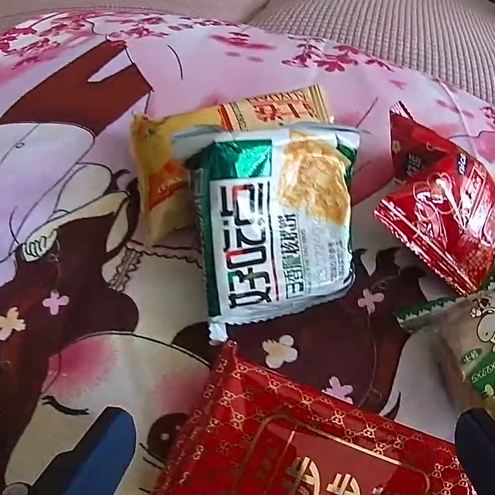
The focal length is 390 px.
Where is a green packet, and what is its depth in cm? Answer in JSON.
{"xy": [271, 193], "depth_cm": 12.0}
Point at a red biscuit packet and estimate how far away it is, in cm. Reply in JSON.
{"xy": [443, 210], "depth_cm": 14.2}
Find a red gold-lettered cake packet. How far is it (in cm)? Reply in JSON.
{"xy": [320, 481], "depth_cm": 11.1}
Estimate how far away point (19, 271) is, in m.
0.133
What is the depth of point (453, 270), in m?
0.154
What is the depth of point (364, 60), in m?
0.254
